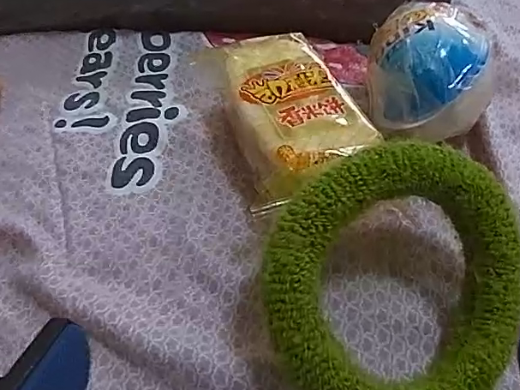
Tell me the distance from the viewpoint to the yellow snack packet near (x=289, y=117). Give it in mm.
170 millimetres
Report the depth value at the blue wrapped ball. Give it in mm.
169 millimetres
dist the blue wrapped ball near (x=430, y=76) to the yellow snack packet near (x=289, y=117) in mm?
48 millimetres
